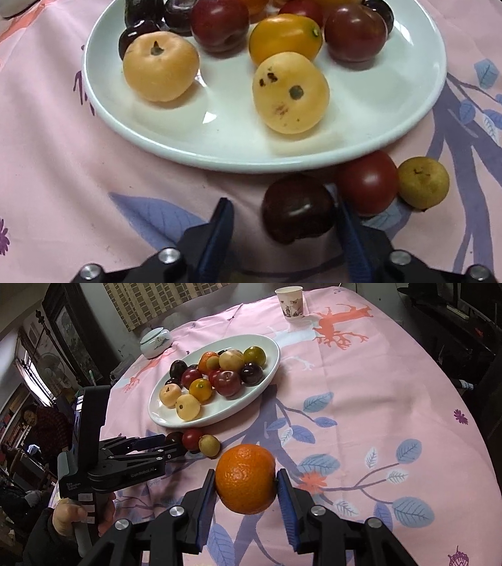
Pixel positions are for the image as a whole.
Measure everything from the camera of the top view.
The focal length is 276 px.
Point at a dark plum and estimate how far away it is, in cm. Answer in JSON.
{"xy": [298, 215], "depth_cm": 10.7}
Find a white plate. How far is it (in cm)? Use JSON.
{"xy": [217, 158], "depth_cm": 10.4}
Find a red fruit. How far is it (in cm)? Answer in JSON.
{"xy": [368, 181], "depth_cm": 11.4}
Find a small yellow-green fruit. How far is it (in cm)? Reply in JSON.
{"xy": [423, 183], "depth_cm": 11.6}
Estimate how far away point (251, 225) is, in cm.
12.3
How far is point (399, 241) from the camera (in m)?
0.12
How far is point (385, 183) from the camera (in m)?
0.11
